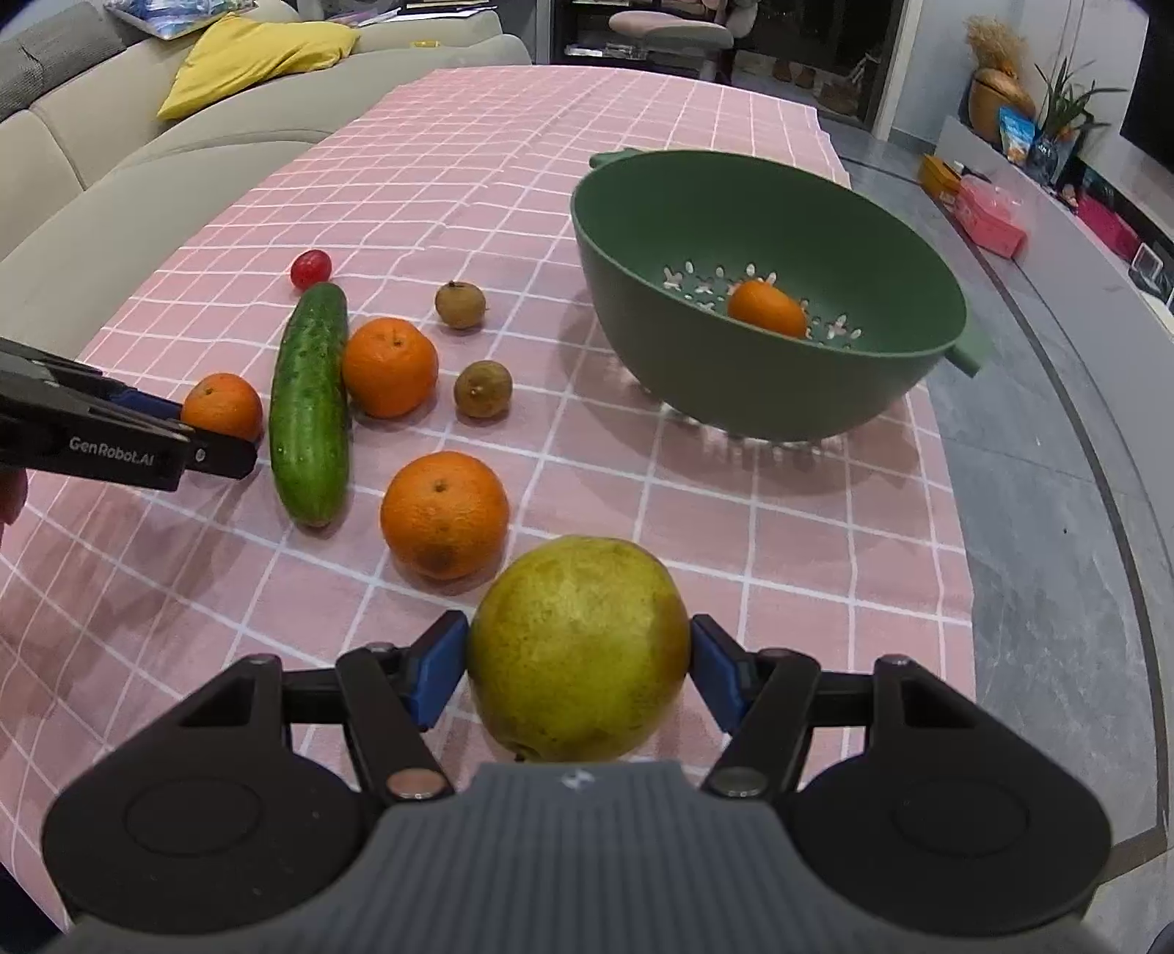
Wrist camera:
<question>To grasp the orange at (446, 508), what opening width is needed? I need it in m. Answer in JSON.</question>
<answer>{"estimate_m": 0.046}</answer>
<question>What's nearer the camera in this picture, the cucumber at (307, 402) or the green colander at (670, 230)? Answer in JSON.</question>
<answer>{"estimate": "cucumber"}</answer>
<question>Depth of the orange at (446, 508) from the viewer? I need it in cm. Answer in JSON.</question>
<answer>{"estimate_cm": 18.4}</answer>
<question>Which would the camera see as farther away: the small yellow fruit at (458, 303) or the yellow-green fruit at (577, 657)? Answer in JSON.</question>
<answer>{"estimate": "small yellow fruit"}</answer>
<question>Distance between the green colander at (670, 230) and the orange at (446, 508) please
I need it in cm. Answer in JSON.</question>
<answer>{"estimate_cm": 22.8}</answer>
